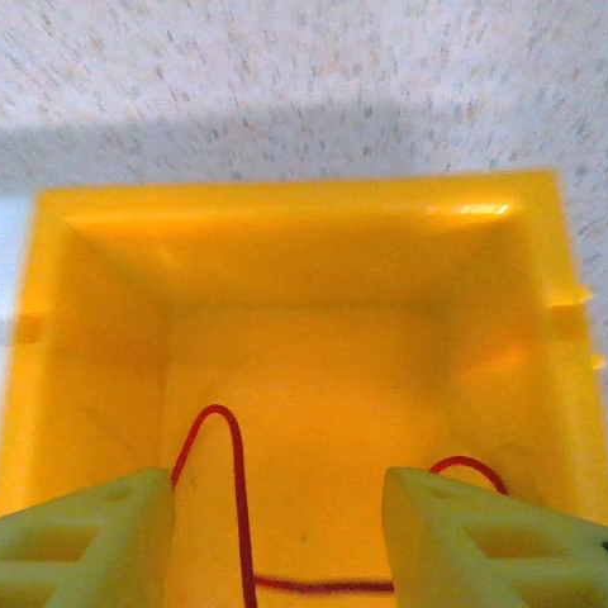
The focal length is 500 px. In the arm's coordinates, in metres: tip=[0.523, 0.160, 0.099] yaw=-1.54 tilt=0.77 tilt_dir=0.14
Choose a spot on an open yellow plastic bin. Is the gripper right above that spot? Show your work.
Open yellow plastic bin: at (293, 240)
Going straight down, the gripper lands at: (301, 480)
Offset right in the image ≈ 0.003 m
Offset up in the image ≈ 0.057 m
Image right, in the arm's axes = (cos(yaw), sin(yaw)) = (cos(-1.54), sin(-1.54)) = (0.031, -1.000)
Image up, in the arm's axes = (-sin(yaw), cos(yaw)) = (1.000, 0.031)
Move = offset right × image right + offset up × image up = 0.003 × (0.031, -1.000) + 0.057 × (1.000, 0.031) = (0.057, -0.001) m
Goal = tip + move = (0.523, 0.160) + (0.057, -0.001) = (0.580, 0.159) m
Length of the move = √(0.057² + (-0.001)²) = 0.057 m
Lined up (within 0.02 m)? 0.057 ≥ 0.02, so no
